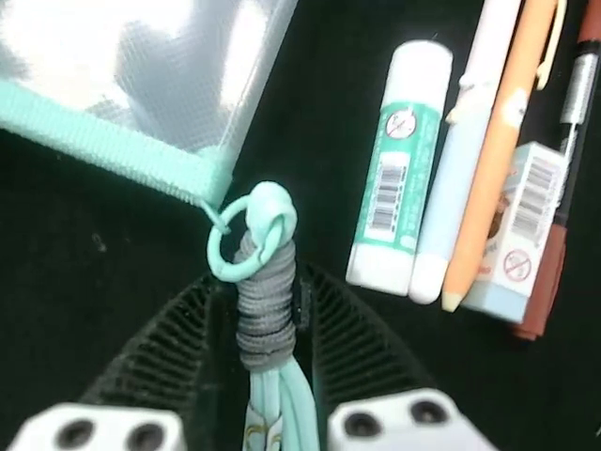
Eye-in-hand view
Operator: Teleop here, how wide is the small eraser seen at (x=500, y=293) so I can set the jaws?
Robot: 1.8 centimeters
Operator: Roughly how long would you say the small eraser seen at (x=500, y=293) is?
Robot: 6.0 centimeters
